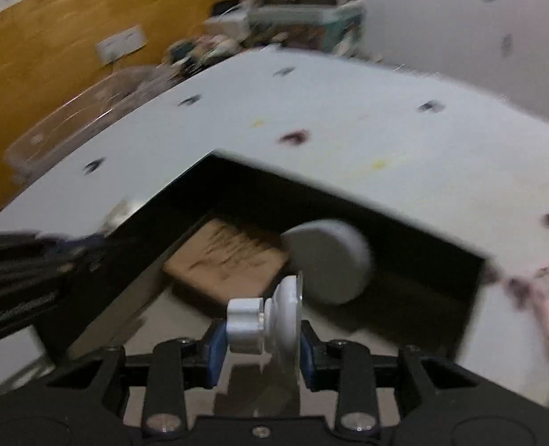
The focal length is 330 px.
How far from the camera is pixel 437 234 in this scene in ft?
0.51

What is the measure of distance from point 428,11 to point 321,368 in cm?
124.0

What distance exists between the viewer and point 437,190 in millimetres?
275

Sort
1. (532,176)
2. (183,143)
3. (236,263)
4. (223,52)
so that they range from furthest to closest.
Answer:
(223,52) > (183,143) > (532,176) > (236,263)

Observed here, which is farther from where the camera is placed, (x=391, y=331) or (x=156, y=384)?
(x=391, y=331)

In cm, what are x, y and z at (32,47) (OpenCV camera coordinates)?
(-70.5, -53.7, 68.4)

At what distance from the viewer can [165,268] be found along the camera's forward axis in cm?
22.1

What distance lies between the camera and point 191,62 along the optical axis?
94.1 cm

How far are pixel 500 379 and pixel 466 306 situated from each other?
0.195ft

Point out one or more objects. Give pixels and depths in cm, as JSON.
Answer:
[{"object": "white suction-cup hook", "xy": [264, 321], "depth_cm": 13.2}, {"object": "wooden carved tile", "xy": [228, 259], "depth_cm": 22.1}]

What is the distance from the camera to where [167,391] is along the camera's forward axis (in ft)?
0.21

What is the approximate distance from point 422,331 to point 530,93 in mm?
1126

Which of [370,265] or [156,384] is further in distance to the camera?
[370,265]

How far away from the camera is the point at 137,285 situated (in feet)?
0.71

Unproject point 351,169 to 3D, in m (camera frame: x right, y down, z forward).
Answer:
(0.073, -0.051, 0.308)

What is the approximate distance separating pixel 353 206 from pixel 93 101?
0.80 meters

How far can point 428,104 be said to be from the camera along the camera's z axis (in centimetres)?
38.9

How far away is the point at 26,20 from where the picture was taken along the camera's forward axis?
2.049 feet
